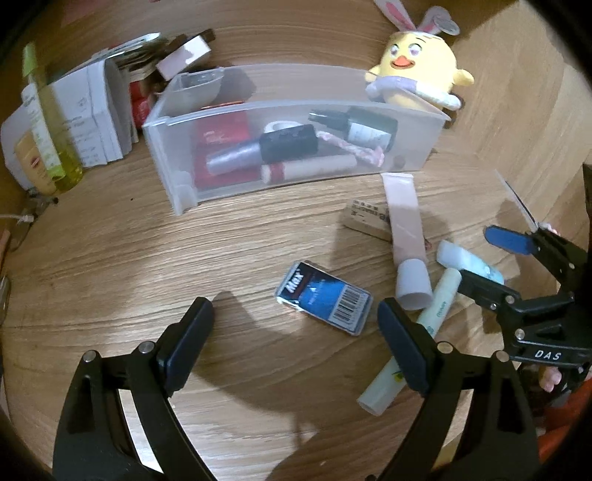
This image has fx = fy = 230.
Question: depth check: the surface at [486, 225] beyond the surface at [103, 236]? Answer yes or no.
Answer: Yes.

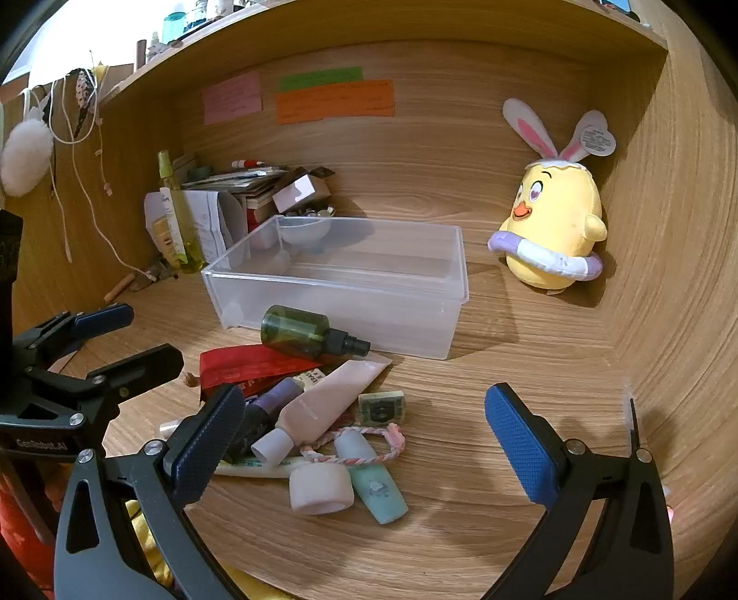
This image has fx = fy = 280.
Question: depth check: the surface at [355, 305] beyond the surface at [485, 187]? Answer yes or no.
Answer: No.

